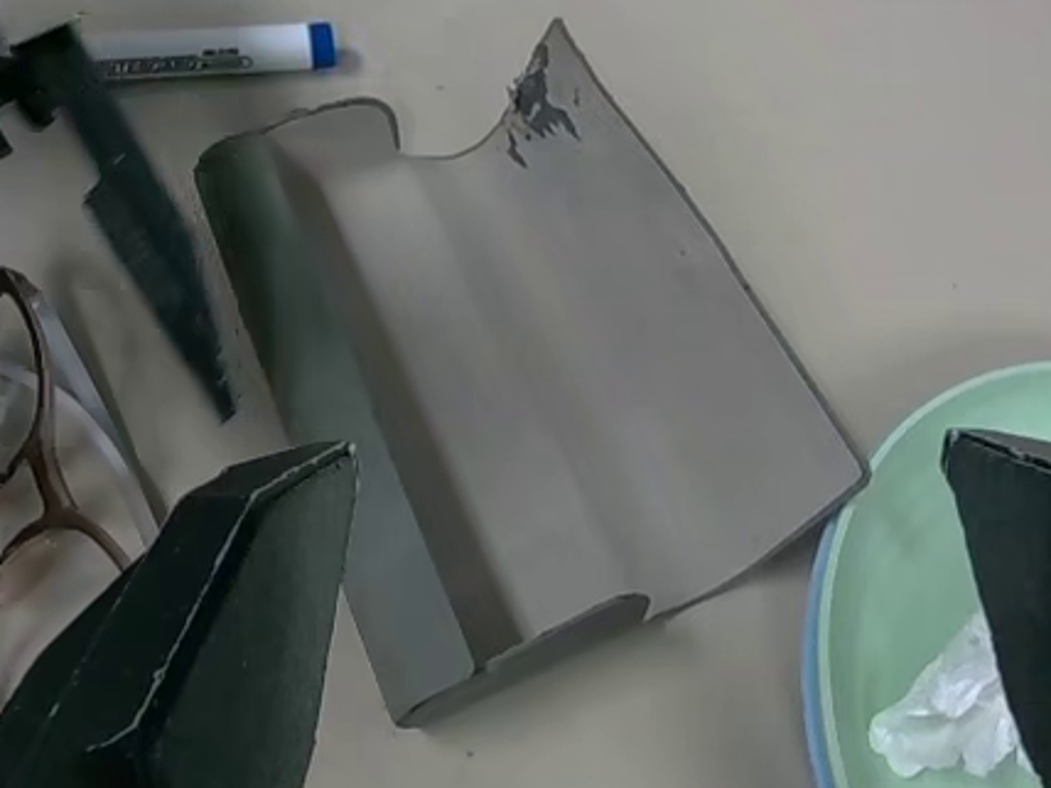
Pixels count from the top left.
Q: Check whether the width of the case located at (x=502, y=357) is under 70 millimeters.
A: no
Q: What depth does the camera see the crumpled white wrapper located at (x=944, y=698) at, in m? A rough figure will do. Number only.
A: 0.20
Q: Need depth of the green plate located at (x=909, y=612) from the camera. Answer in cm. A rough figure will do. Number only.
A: 22
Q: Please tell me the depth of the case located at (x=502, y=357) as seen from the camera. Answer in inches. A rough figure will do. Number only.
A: 10
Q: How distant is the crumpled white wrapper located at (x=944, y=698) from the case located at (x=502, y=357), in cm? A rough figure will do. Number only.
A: 13
